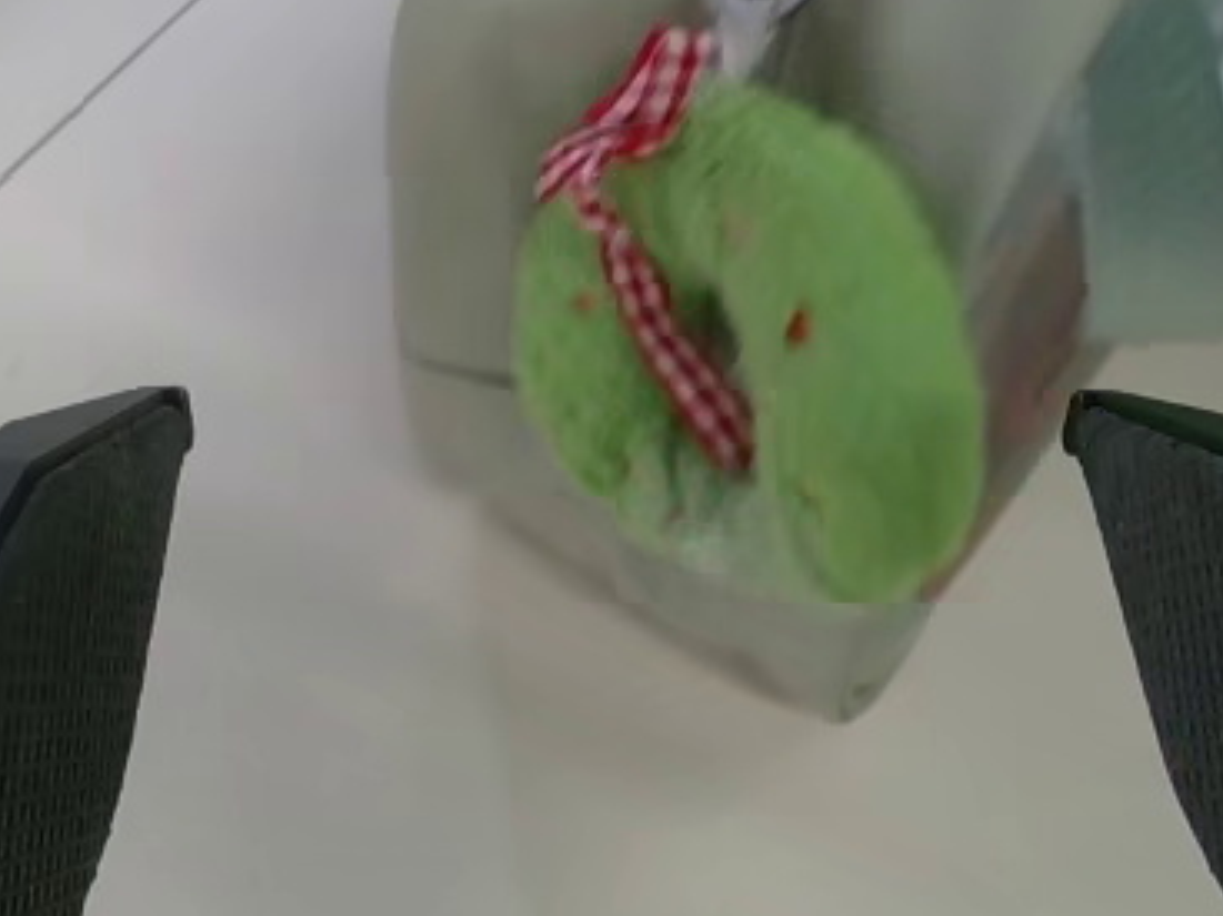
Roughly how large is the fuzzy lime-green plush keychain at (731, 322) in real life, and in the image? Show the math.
Real span: about 5.2 cm
Opposite edges: (615, 164), (924, 582)
Span in pixels = sqrt((924 - 615)^2 + (582 - 164)^2) = 520 px
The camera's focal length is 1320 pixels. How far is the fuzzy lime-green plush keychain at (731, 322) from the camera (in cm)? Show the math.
Depth = focal length * real span / span in pixels = 1320 * 5.2 / 520 = 13.2 cm
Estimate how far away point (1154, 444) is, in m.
0.092
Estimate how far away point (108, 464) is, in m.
0.085
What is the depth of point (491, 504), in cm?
26.2
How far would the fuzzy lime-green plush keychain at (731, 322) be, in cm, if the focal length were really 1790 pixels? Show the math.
Depth = focal length * real span / span in pixels = 1790 * 5.2 / 520 = 17.9 cm
